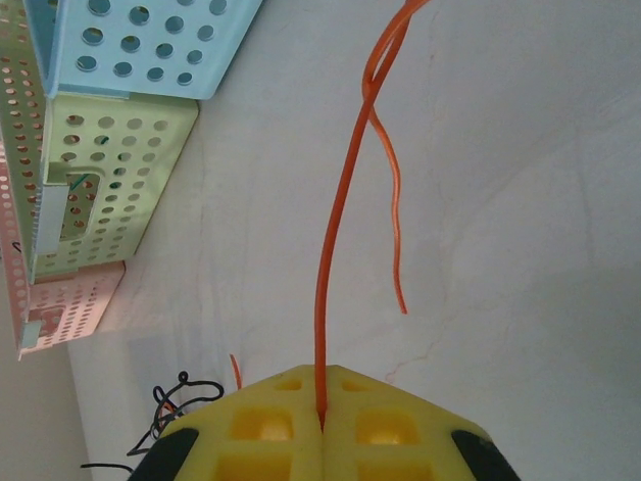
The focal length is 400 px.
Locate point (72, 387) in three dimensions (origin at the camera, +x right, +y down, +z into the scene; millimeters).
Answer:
(-470, 279, 752)

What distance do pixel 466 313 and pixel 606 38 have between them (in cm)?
8.2

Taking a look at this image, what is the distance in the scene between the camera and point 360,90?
15.4 centimetres

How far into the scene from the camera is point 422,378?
14.4 cm

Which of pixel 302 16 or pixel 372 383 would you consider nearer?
pixel 372 383

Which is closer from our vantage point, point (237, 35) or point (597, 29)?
point (597, 29)

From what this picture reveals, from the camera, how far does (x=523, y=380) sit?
117 millimetres

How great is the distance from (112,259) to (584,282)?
0.36 meters

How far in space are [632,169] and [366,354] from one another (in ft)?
0.36

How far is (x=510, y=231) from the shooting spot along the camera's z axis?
4.57 inches

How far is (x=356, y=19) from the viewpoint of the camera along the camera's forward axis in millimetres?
152

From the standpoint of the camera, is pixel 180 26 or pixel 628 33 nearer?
pixel 628 33

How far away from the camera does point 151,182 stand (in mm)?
284

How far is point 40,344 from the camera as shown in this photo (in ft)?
1.50

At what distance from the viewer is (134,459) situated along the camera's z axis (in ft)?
1.45

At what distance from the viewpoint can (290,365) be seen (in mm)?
203

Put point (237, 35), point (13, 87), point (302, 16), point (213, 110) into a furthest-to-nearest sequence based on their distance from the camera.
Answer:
1. point (13, 87)
2. point (213, 110)
3. point (237, 35)
4. point (302, 16)

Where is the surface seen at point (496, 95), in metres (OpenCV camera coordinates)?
(0.051, -0.042, 0.116)

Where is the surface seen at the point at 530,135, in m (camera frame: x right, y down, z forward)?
(0.058, -0.029, 0.110)

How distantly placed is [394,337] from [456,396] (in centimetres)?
3.0

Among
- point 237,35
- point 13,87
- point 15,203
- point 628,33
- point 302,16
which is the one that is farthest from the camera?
point 13,87

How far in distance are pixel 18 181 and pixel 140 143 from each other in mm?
200

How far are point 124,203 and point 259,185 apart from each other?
0.14m
